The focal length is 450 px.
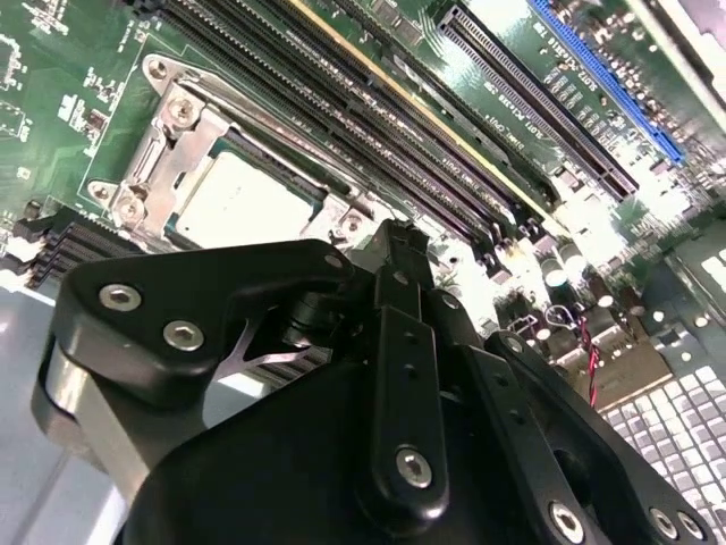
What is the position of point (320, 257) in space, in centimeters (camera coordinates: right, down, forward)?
(-1.0, -0.3, 11.4)

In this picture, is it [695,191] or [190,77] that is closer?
[190,77]

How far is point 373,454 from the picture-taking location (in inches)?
2.52

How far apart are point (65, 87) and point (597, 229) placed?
196 mm

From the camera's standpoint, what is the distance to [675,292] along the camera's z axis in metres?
0.179

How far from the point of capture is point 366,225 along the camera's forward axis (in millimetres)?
171

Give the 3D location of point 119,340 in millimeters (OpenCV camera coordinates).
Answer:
(-38, 11, 69)

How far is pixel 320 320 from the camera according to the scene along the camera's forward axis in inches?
4.39

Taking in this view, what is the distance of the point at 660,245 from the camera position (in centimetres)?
17.9

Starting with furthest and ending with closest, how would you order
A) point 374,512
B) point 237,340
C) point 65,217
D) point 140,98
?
point 65,217 → point 140,98 → point 237,340 → point 374,512

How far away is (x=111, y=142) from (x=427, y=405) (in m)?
0.144

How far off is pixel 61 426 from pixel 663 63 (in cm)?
12.1

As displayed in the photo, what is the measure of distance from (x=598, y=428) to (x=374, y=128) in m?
0.106

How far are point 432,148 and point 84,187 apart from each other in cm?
13.0

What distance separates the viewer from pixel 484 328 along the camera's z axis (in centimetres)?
21.0

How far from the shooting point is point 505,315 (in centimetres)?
20.2

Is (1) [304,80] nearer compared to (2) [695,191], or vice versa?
(1) [304,80]

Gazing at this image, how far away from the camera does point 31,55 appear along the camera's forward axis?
0.139m

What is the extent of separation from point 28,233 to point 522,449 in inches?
6.86

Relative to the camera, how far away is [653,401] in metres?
0.175

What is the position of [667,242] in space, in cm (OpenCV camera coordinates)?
(12.2, -1.1, 17.7)

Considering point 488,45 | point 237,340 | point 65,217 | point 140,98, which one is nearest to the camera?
point 237,340

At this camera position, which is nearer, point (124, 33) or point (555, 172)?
point (124, 33)
